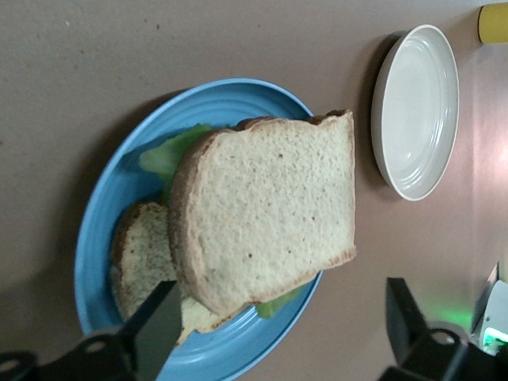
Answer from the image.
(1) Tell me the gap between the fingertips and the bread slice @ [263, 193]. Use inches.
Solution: 2.4 inches
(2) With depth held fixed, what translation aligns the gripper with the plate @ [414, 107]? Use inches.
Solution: right by 5.3 inches and up by 3.1 inches
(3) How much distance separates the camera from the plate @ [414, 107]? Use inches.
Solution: 18.4 inches
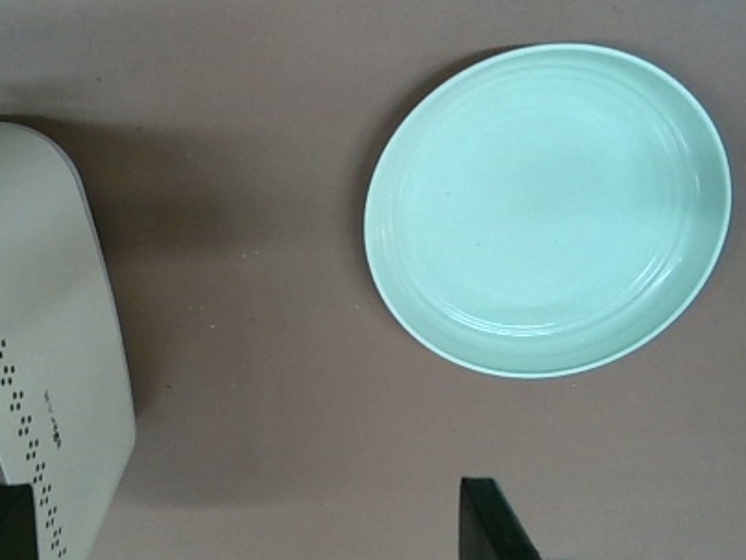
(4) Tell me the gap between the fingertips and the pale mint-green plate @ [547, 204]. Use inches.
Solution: 11.7 inches
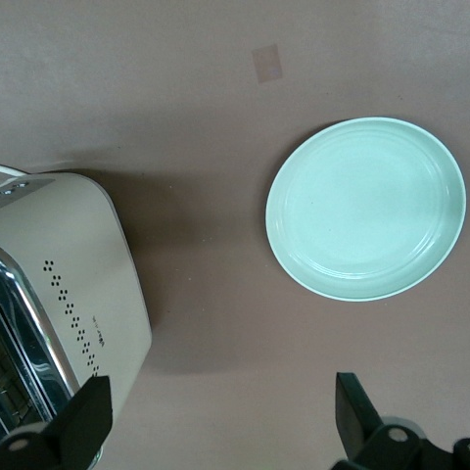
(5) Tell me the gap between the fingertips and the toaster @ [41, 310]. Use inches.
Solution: 6.9 inches
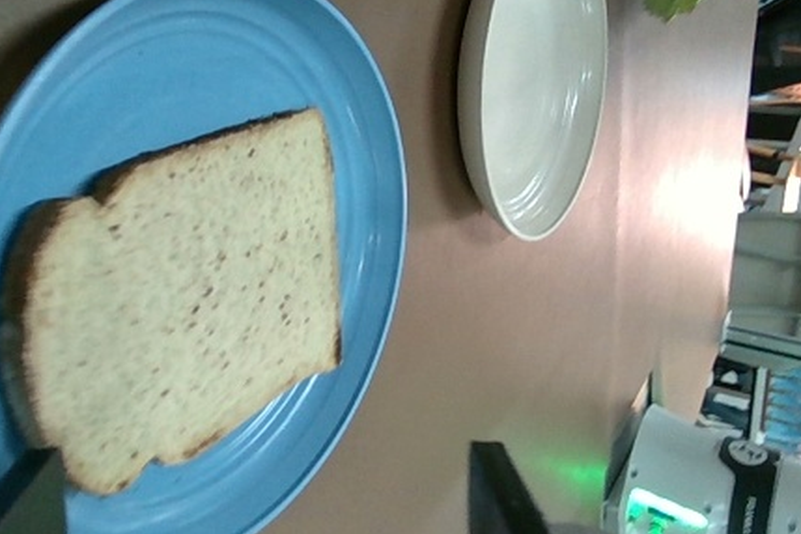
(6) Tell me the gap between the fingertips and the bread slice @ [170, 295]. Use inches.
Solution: 3.2 inches
